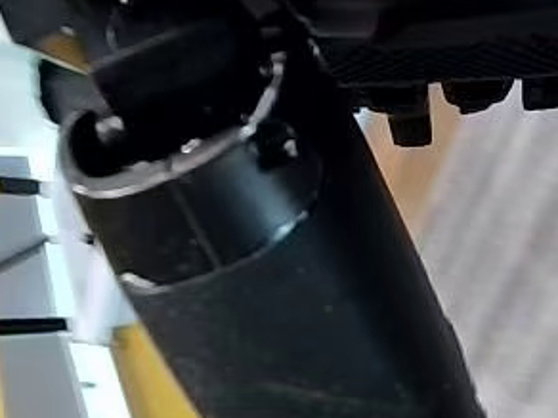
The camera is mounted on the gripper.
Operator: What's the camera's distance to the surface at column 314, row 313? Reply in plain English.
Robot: Around 7.0 cm.
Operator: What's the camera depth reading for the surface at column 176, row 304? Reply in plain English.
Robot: Somewhere near 7.1 cm.
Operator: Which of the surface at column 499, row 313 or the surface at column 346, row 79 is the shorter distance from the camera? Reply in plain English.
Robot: Looks like the surface at column 346, row 79.
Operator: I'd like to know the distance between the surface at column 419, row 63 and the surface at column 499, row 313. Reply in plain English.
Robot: Straight line: 80.7 cm.
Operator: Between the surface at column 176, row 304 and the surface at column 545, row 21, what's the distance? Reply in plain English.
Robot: Looks like 5.3 cm.
